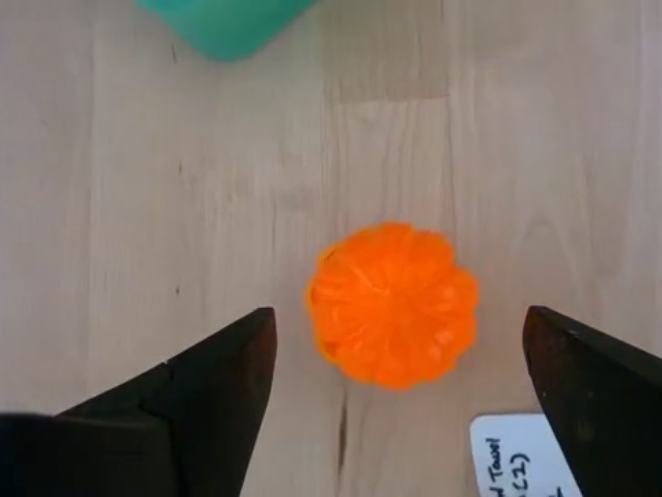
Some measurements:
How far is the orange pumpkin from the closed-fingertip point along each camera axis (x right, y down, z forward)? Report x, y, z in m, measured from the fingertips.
(0.002, -0.007, 0.018)
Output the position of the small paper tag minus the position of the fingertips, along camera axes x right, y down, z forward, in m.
(0.043, 0.046, 0.027)
